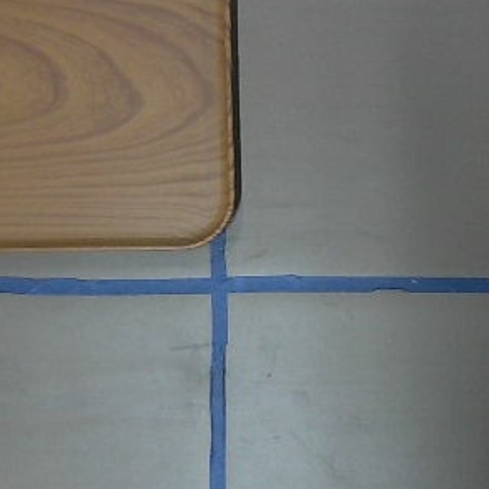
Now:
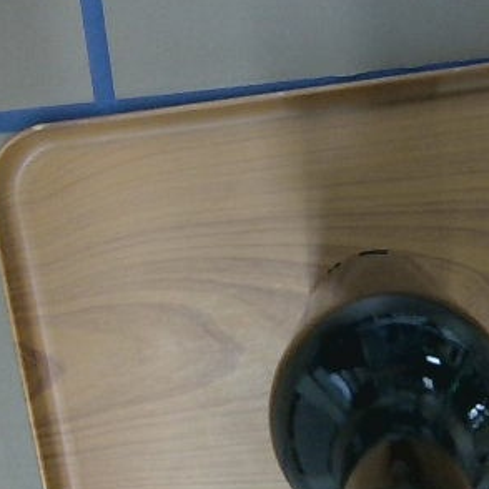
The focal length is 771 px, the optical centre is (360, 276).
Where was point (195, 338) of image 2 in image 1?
out of view
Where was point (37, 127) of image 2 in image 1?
out of view
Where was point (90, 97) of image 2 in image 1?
out of view
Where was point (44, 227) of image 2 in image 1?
out of view
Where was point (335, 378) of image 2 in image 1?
out of view
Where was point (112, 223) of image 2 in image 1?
out of view
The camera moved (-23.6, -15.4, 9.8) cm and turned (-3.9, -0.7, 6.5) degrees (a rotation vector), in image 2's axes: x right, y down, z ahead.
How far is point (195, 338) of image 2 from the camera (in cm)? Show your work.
In image 1: out of view, so can't triangulate
Depth ~ 37.9 cm
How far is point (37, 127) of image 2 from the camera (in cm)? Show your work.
In image 1: out of view, so can't triangulate
Depth ~ 35.9 cm
